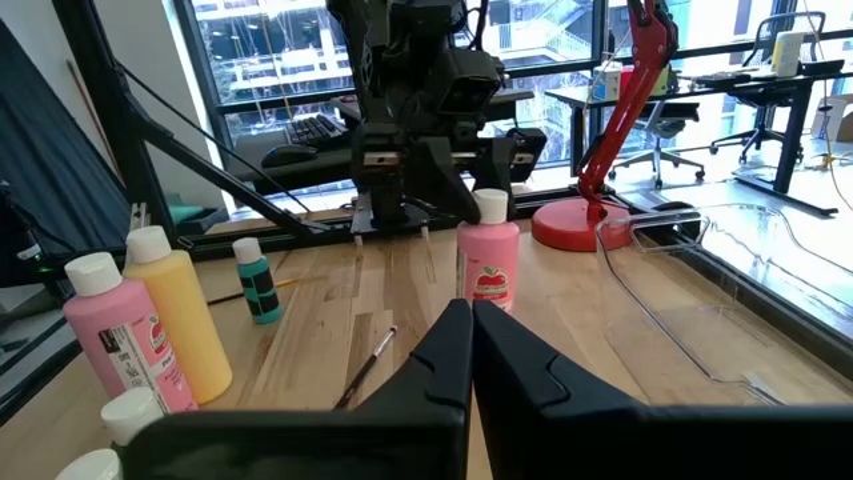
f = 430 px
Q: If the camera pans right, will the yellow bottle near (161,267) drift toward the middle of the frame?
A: no
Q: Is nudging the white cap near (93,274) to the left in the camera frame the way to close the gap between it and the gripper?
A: no
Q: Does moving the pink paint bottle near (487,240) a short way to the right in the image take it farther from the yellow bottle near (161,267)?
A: yes
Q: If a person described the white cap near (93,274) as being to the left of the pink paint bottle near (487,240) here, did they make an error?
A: no
